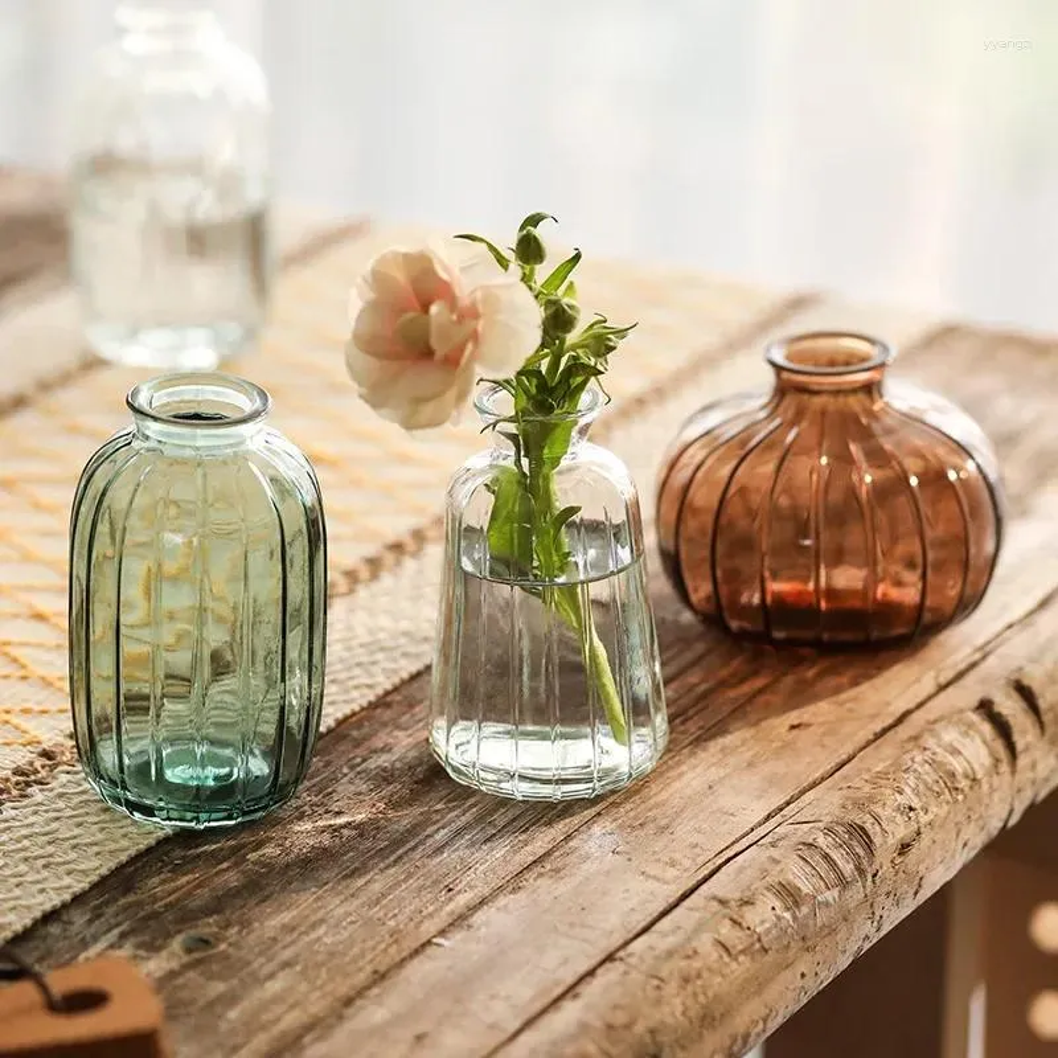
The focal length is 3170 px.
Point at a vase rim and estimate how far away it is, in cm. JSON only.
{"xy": [199, 401], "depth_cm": 89.3}
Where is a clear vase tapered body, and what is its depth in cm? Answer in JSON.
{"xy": [545, 618], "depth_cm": 91.1}
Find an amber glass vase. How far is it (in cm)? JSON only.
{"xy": [829, 503], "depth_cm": 98.9}
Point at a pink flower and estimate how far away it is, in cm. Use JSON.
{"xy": [435, 331], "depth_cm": 83.9}
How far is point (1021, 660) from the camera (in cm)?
101.1
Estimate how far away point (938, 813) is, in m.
0.933
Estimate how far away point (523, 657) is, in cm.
91.3
